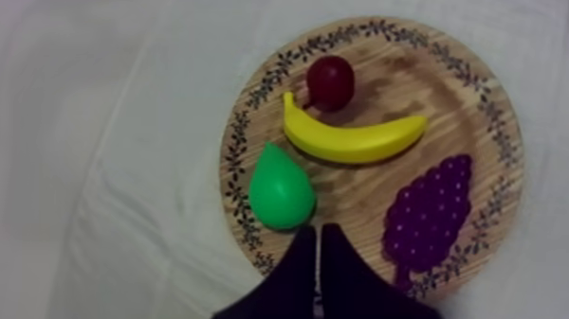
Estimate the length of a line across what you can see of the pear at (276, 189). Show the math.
Physical size ≈ 6.3 cm
Edges: (252, 212), (301, 168)
Size in pixels = sqrt((301 - 252)^2 + (212 - 168)^2) = 66 px
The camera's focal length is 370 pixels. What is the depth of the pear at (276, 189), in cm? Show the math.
Distance from the camera = focal length * physical size / size in pixels = 370 * 6.3 / 66 = 35.3 cm
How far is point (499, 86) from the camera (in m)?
0.342
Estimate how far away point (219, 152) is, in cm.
42.4
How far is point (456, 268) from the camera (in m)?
0.321
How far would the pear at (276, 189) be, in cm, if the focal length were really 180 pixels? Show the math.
Distance from the camera = focal length * physical size / size in pixels = 180 * 6.3 / 66 = 17.2 cm
